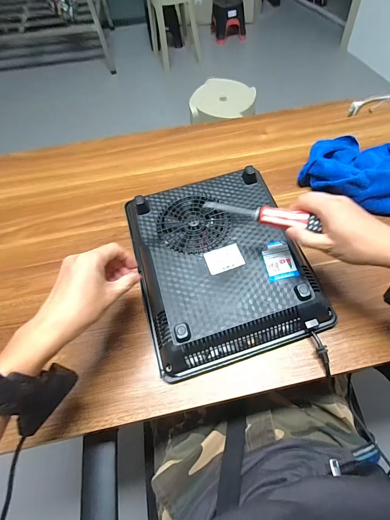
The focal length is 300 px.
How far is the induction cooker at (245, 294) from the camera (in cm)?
49.2
